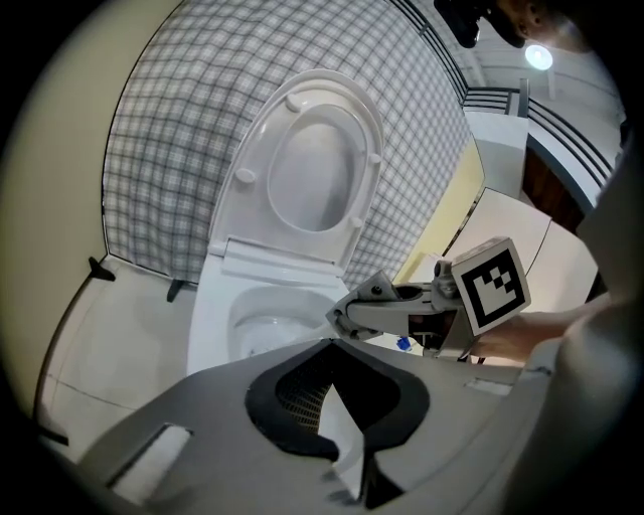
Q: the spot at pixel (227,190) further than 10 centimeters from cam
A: yes
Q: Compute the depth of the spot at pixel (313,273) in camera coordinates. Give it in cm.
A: 40.8
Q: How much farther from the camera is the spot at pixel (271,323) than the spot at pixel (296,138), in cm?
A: 6.8
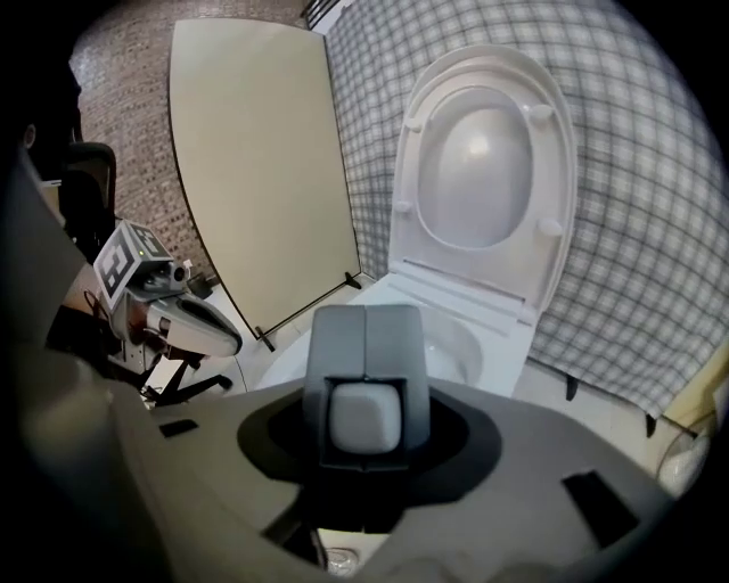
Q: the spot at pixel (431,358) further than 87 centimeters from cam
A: no
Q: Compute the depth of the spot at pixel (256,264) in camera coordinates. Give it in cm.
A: 80.3
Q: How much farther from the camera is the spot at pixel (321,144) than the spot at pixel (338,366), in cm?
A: 73.6
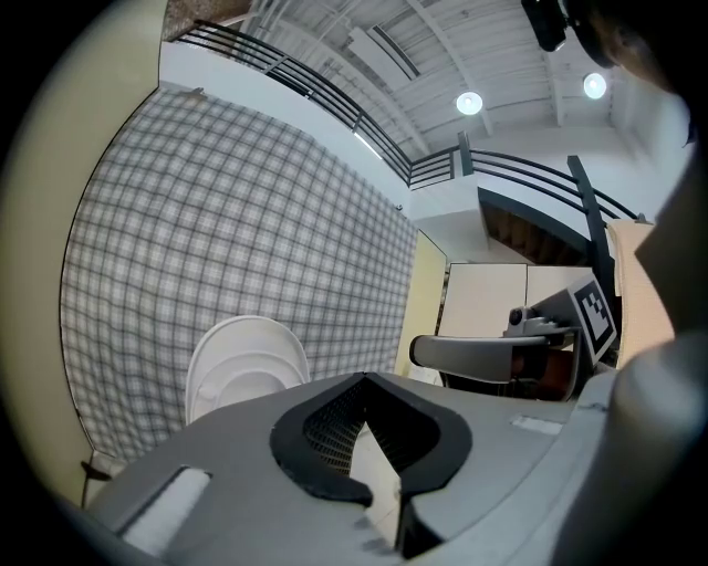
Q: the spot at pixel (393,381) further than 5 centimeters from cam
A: yes
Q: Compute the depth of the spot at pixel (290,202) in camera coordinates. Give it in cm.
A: 61.6
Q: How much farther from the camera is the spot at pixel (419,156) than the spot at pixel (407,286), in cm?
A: 121.7
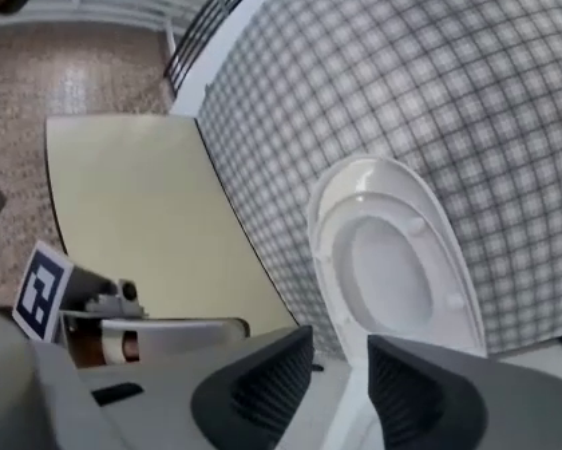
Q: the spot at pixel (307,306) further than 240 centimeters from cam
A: no
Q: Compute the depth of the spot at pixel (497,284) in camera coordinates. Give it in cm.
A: 40.0
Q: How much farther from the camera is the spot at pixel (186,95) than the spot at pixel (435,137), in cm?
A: 186.0
